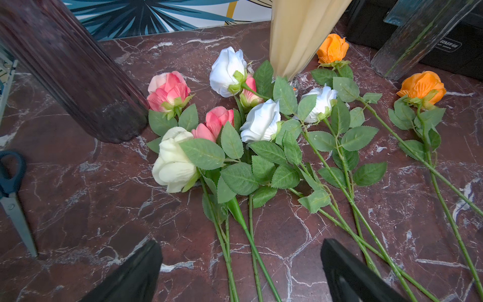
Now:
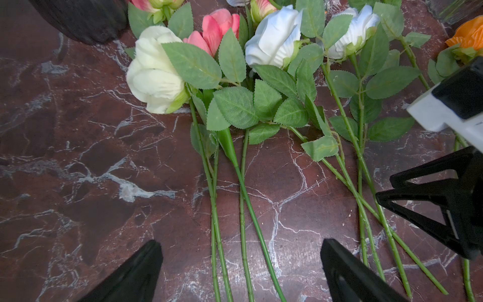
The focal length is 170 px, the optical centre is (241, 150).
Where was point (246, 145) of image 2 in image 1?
[251, 208]
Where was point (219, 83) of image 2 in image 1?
[224, 162]
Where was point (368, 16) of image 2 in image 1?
[329, 92]
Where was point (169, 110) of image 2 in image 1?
[185, 188]
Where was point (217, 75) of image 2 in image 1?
[222, 157]
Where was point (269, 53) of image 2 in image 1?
[259, 133]
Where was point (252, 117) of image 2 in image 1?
[253, 184]
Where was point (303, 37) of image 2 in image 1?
[282, 117]
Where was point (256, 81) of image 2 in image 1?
[253, 156]
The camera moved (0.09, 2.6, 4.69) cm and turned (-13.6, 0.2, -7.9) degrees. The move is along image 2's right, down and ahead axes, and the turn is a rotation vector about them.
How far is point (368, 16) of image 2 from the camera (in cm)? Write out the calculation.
In image 1: (329, 92)
Lens distortion: small, but non-square pixels can throw off triangulation
Estimated depth ≈ 22.8 cm
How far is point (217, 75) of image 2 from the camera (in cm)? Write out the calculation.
In image 1: (222, 157)
Lens distortion: small, but non-square pixels can throw off triangulation
Estimated depth ≈ 18.7 cm
